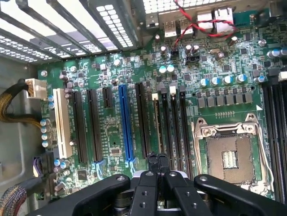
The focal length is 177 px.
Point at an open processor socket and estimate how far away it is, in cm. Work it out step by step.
Pixel: (229, 158)
Endpoints: (196, 160), (264, 152)
Size in pixels = √((264 - 196)² + (160 - 152)²) = 68 px
Real size ≈ 7.6 cm
Distance = focal length · real size / size in pixels = 177 · 7.6 / 68 = 19.8 cm
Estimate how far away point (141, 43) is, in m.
0.207
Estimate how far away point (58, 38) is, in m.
0.169
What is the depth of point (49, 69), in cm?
23.2
